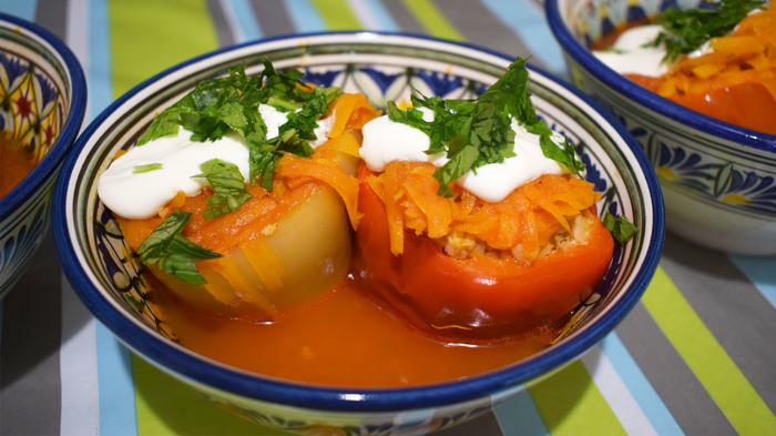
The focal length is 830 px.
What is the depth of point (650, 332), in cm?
32.1
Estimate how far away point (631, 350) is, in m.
0.32
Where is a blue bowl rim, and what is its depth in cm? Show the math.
Pixel: (346, 395)
Endpoints: (75, 289), (639, 297)
Size in pixels = √((639 - 75)² + (297 - 289)²) = 564 px
Physical size ≈ 15.0 cm
Distance from the camera = focal length · physical size / size in pixels = 830 · 15.0 / 564 = 22.1 cm
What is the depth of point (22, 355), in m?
0.30
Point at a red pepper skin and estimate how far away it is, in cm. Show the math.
Pixel: (473, 282)
Endpoints: (354, 264), (589, 295)
Size in pixels = √((589 - 354)² + (295 - 264)²) = 237 px
Physical size ≈ 7.9 cm
Distance from the camera = focal length · physical size / size in pixels = 830 · 7.9 / 237 = 27.7 cm
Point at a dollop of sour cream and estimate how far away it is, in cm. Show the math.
Pixel: (180, 166)
Endpoints: (100, 195), (333, 115)
Size in pixels = √((333 - 100)² + (195 - 115)²) = 246 px
Physical size ≈ 8.2 cm
Distance from the camera = focal length · physical size / size in pixels = 830 · 8.2 / 246 = 27.7 cm
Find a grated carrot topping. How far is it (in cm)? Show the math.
Pixel: (478, 214)
Endpoints: (383, 201), (589, 208)
Size in pixels = √((589 - 383)² + (208 - 201)²) = 206 px
Physical size ≈ 6.7 cm
Distance from the camera = focal length · physical size / size in pixels = 830 · 6.7 / 206 = 27.0 cm
